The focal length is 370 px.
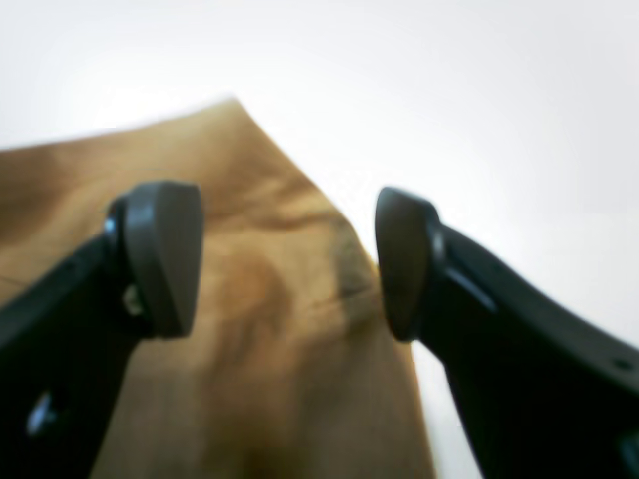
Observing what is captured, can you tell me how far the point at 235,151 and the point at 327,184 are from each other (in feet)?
0.138

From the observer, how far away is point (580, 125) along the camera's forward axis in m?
0.168

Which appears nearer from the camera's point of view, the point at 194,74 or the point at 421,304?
the point at 421,304

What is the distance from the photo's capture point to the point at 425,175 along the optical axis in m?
0.159

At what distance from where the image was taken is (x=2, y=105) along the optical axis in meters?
0.154

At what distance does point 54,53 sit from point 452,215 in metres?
0.196

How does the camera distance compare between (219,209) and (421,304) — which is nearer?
(421,304)

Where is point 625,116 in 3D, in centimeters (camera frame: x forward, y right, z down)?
(17.0, 13.3, -5.4)

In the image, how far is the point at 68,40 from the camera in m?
0.162

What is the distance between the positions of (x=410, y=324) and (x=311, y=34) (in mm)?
146

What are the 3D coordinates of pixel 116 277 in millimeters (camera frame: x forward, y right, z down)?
(74, -43, 8)

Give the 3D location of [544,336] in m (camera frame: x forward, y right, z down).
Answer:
(0.059, 0.034, 0.015)

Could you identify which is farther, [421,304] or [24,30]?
[24,30]

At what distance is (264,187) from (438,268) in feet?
0.317

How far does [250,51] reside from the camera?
16.7 cm

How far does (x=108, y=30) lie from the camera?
165 millimetres

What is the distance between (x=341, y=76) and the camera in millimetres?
167

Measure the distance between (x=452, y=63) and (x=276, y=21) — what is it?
0.084m

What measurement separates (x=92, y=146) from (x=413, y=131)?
5.60 inches

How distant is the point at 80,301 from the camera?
0.065 m

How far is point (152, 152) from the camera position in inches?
6.14
